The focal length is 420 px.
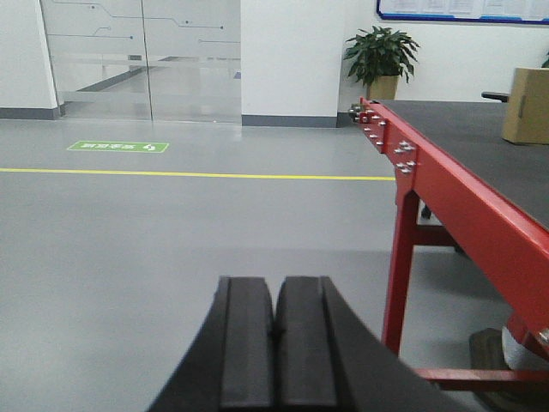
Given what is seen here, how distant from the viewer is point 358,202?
96.88 inches

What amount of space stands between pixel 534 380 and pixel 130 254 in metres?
1.53

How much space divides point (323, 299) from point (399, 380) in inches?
1.27

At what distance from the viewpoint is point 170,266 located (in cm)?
179.8

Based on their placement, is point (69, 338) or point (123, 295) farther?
point (123, 295)

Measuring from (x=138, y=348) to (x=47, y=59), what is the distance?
3519 mm

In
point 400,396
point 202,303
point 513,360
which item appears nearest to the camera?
point 400,396

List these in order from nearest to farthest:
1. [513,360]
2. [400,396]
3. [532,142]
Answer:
[400,396] → [532,142] → [513,360]

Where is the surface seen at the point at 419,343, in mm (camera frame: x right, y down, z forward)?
(479, 501, 1416)

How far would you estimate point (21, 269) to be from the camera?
5.768ft

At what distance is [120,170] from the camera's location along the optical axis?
2.87 meters

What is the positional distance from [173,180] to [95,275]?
3.567ft

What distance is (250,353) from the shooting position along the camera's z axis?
93 mm

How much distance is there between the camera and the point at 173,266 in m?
1.80

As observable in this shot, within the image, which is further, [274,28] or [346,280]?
[274,28]

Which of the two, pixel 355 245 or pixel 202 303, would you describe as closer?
pixel 202 303

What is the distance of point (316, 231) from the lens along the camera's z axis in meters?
2.12

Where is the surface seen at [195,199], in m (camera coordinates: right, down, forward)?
(-0.453, 0.041, 2.445)

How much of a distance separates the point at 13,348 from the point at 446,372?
1.29m

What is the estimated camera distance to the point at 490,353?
1.32m

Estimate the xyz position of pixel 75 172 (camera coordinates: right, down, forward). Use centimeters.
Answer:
(-130.2, -13.5, 281.7)

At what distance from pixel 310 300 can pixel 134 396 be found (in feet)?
4.17

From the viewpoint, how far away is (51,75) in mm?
4005
